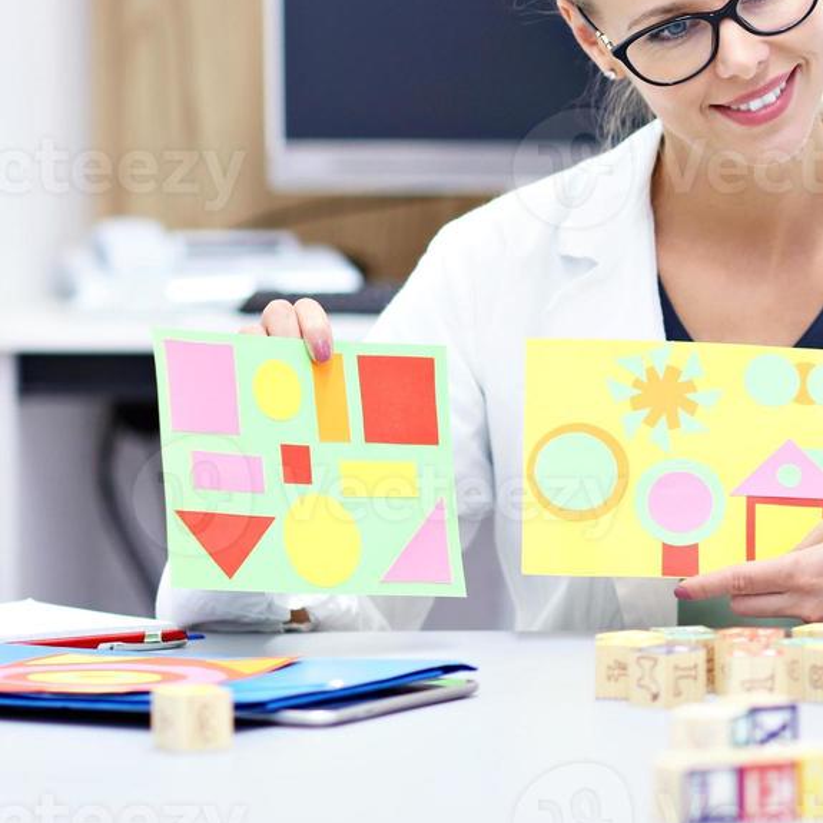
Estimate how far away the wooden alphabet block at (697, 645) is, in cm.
236.3
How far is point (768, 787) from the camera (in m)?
2.164
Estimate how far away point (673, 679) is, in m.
2.334
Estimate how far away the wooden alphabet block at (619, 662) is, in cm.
234.3
